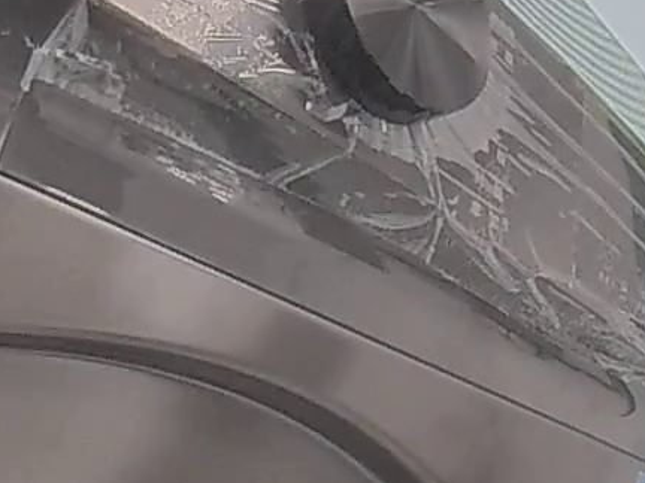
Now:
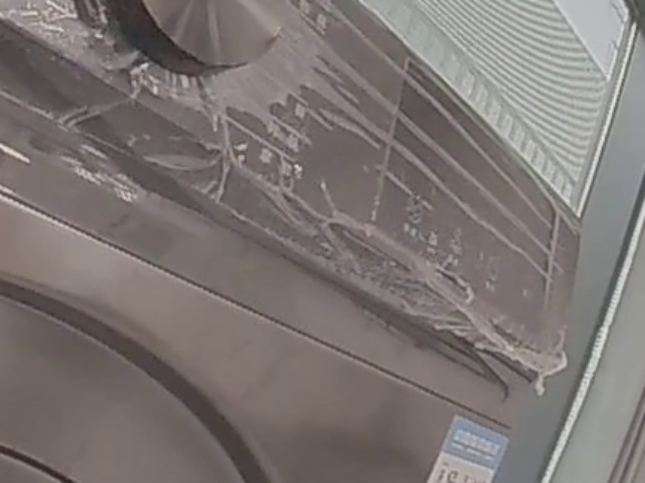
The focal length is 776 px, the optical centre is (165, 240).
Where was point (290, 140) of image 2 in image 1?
[495, 190]
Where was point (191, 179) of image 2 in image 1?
[403, 239]
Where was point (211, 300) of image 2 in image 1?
[420, 370]
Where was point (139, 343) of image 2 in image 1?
[350, 424]
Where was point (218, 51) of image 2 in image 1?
[441, 95]
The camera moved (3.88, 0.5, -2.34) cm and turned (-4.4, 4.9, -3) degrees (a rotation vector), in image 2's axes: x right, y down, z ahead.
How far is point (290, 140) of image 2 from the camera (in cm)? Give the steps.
In image 1: (495, 190)
Lens distortion: too large to triangulate
Estimated depth ≈ 25.0 cm
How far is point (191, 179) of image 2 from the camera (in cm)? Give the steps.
In image 1: (403, 239)
Lens distortion: small
With the camera's turn undone = (403, 239) rotated by (4.4, -4.9, 3) degrees = (334, 190)
Disparity in x = 334 - 191 = 143 px
Pixels from centre = 334 - 165 = 169 px
Depth = (focal length · move right - pixels from centre · move ahead) / disparity = (776 · 3.88 - 169 · (-2.34)) / 143 = (3010.88 - (-395.46)) / 143 = 3406.34 / 143 = 23.8 cm
